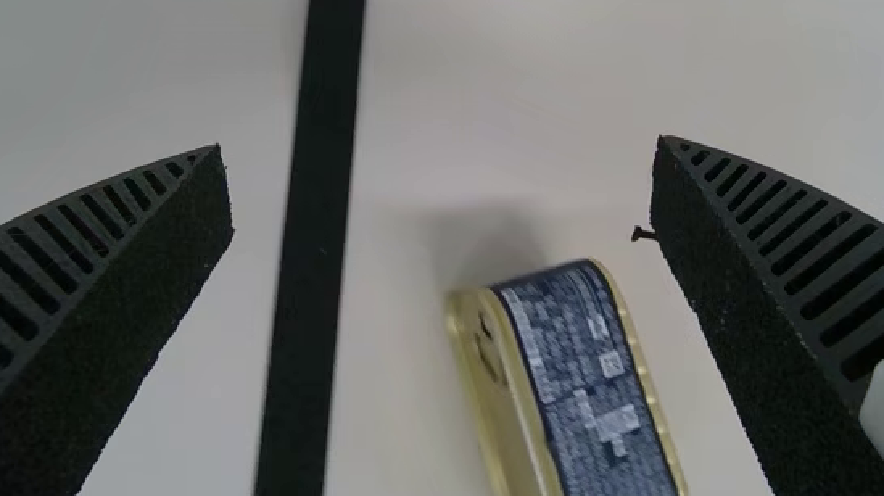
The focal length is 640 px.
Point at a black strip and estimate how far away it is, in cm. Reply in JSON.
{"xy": [293, 440], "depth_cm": 23.4}
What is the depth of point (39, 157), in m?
0.243
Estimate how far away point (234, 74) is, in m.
0.267
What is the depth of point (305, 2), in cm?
28.2
